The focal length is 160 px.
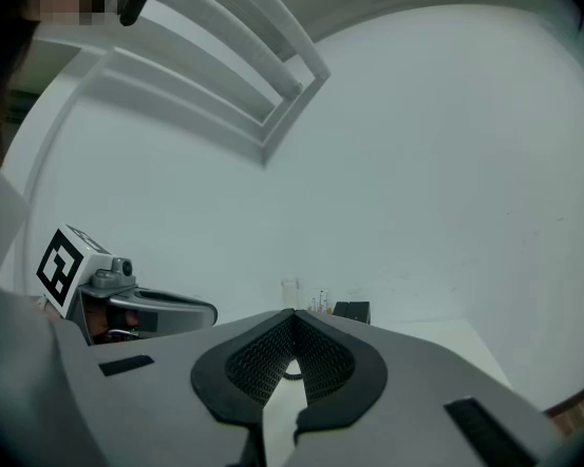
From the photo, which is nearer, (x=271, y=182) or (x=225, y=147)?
(x=225, y=147)

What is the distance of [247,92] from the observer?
0.773 metres

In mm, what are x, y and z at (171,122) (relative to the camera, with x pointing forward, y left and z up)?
(500, 516, 468)

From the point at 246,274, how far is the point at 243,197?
14.83 inches

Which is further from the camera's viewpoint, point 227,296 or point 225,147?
point 225,147

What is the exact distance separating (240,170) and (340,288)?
74.0cm

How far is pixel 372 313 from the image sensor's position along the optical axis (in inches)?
20.21

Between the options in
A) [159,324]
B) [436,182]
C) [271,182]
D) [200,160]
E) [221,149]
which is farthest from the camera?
[271,182]

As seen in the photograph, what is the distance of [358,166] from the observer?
1.934ft

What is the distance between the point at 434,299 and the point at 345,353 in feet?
1.896

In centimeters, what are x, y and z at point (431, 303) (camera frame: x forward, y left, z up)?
(40.2, -45.6, -23.3)

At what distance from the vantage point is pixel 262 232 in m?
0.832

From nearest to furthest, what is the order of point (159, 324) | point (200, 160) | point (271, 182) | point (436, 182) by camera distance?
point (159, 324) → point (436, 182) → point (200, 160) → point (271, 182)

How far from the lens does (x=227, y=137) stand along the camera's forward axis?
738 mm

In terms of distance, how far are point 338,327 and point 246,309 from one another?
69.6 centimetres

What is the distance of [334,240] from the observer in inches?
24.84

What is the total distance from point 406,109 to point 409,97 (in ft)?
0.240

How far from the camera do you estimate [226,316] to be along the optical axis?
1.943 feet

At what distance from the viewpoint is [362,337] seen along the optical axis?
69 mm

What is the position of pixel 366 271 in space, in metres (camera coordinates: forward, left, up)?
(0.545, -0.274, -0.141)

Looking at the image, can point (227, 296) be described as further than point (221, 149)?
No

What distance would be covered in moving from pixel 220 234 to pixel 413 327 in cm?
81.7

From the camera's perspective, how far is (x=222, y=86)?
68.3cm
